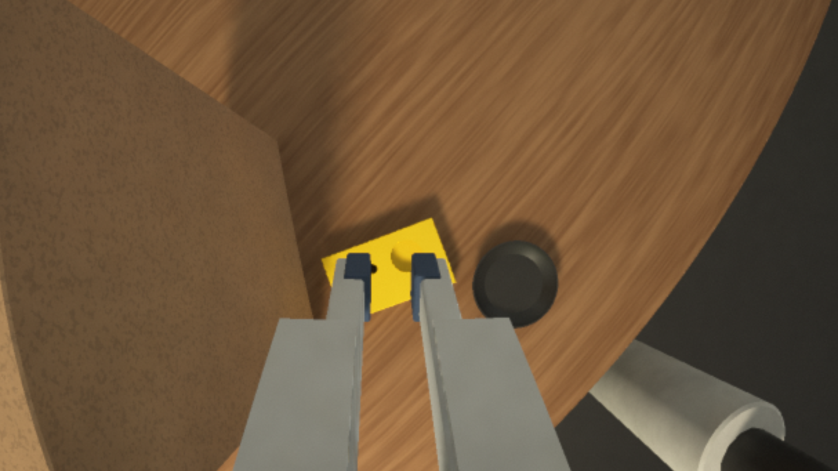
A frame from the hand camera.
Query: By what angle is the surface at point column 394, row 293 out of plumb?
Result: Around 90°
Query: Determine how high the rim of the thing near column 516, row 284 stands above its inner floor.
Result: Around 7 millimetres
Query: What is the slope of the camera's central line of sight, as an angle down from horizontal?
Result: Around 90°
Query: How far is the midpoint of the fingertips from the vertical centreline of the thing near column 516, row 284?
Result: Around 73 millimetres
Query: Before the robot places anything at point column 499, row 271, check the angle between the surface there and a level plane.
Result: Around 1°
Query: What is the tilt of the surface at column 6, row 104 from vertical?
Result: Around 0°
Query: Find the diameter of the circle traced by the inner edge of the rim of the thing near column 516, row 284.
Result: Around 54 millimetres
